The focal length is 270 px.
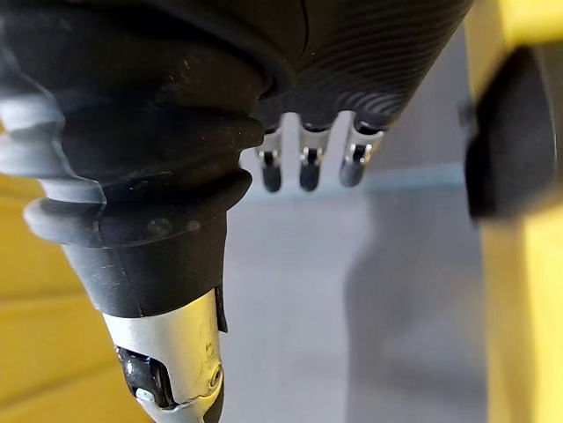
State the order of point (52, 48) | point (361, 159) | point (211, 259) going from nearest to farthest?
point (52, 48)
point (211, 259)
point (361, 159)

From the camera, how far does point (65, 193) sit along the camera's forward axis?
55 millimetres

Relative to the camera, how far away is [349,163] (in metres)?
0.17

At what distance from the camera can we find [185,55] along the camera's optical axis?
46 mm

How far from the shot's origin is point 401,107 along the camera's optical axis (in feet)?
0.31

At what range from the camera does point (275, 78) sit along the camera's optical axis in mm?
62

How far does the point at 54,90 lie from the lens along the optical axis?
0.140ft

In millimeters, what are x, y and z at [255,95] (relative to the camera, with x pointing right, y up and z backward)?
(-5, 30, -63)

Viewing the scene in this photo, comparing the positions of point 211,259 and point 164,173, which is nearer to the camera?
point 164,173

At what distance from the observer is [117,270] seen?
65 mm

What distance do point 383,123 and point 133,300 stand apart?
10.5 centimetres

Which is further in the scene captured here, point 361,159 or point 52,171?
point 361,159

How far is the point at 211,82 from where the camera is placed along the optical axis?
0.05 m

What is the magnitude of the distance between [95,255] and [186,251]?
0.066 ft

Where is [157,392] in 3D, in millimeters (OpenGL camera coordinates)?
(-37, -54, -83)

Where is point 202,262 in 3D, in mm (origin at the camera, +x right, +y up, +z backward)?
(-20, -11, -74)

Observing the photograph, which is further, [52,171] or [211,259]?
[211,259]

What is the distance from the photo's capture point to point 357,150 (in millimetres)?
149

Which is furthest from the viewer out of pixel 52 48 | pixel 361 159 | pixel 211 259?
pixel 361 159

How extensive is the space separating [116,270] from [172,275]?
0.043 feet

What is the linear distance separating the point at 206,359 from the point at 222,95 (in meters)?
0.08

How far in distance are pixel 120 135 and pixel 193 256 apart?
0.114 ft

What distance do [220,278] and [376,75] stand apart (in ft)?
0.24
